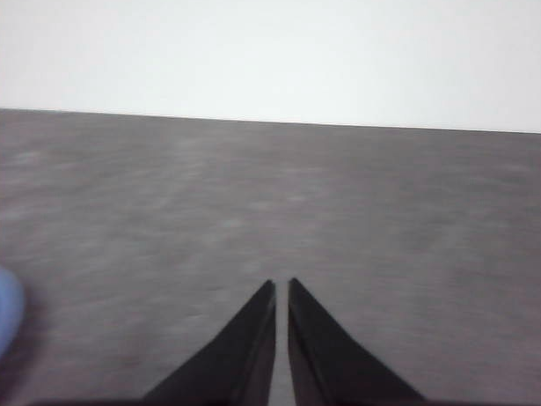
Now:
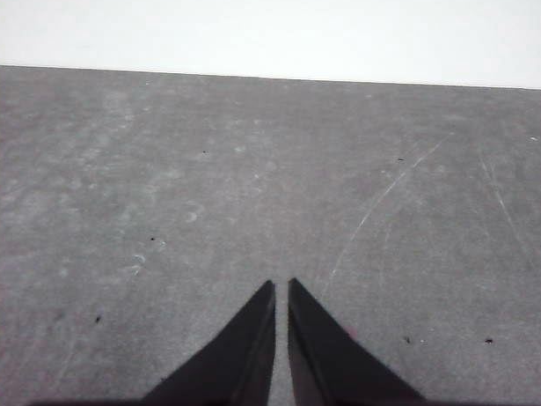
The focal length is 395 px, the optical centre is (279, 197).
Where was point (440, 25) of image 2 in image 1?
[496, 73]
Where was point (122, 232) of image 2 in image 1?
[192, 279]
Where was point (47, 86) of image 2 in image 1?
[122, 132]
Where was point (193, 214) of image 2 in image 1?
[255, 263]
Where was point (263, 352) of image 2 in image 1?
on the gripper
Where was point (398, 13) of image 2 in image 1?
[453, 63]
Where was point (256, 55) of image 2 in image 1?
[311, 102]
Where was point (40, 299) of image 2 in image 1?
[122, 342]
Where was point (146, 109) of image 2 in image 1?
[209, 155]
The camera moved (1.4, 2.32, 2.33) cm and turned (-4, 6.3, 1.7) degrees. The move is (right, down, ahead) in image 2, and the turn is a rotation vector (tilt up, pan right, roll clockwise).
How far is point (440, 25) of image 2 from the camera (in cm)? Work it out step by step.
Same point in image 1: (496, 73)
Lens distortion: small
Without the rotation = (496, 73) rotated by (4, -6.3, -1.7) degrees = (443, 44)
Shift in y = 44 − 25 = 19 px
Pixels from centre = 44 − 197 = -153 px
Depth = (focal length × move down − pixels from centre × move ahead) / shift = (395 × 2.32 − (-153) × 2.33) / 19 = (916.4 − (-356.49)) / 19 = 1272.89 / 19 = 67.0 cm
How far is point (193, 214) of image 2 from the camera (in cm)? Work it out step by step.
Same point in image 1: (255, 263)
Lens distortion: small
Without the rotation = (255, 263) rotated by (4, -6.3, -1.7) degrees = (213, 237)
Shift in y = 237 − 214 = 23 px
Pixels from centre = 237 − 197 = 40 px
Depth = (focal length × move down − pixels from centre × move ahead) / shift = (395 × 2.32 − 40 × 2.33) / 23 = (916.4 − 93.2) / 23 = 823.2 / 23 = 35.8 cm
